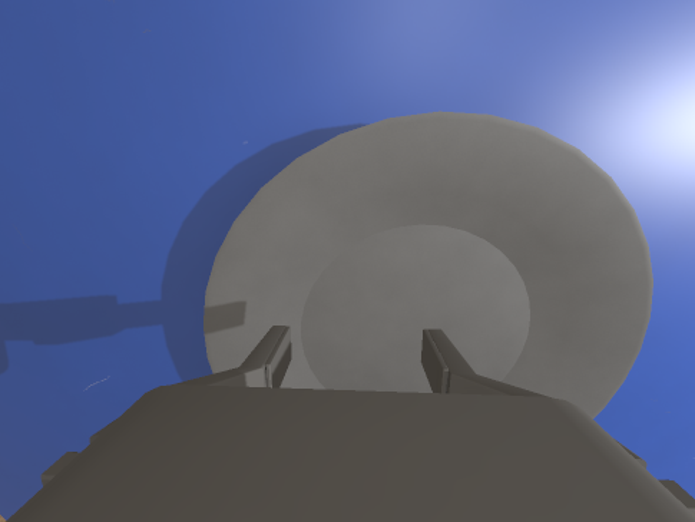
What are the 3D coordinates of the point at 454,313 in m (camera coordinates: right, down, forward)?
(0.069, 0.035, 0.187)

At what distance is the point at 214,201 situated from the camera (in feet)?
0.543

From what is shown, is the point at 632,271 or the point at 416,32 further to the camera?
the point at 632,271

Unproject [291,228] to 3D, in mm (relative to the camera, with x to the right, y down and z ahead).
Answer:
(-31, -17, 157)

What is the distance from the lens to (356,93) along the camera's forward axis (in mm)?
148

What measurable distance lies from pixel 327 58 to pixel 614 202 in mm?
160

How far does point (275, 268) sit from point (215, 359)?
0.071 metres

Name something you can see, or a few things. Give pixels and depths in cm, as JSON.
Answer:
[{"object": "plate", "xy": [440, 257], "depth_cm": 17.4}]

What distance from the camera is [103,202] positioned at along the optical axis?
0.542 ft

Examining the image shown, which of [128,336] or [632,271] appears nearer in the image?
[632,271]

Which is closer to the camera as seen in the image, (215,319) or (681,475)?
(215,319)

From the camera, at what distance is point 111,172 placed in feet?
0.524

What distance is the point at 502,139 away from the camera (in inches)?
5.38

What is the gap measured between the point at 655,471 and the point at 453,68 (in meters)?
0.358

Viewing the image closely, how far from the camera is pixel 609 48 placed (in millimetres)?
143

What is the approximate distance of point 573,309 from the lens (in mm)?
179

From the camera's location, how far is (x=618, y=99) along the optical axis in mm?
150

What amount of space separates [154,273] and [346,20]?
0.179m
